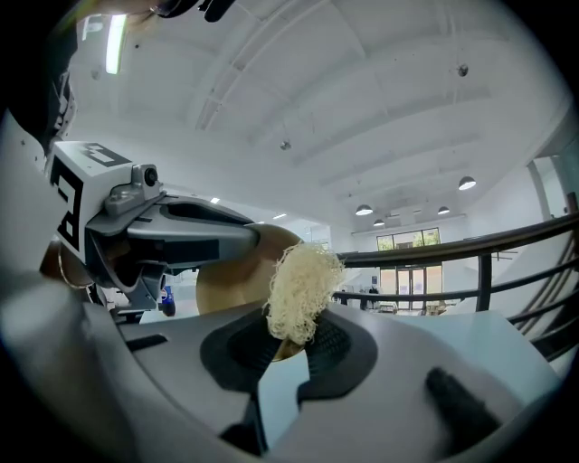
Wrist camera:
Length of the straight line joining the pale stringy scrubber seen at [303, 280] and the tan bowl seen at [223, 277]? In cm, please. About 8.6 cm.
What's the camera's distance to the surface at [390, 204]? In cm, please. About 529.8 cm.
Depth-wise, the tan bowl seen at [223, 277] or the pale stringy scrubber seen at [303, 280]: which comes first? The pale stringy scrubber.
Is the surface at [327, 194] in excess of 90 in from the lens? Yes.
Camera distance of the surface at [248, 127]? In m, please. About 2.442 m.
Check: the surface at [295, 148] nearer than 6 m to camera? Yes.
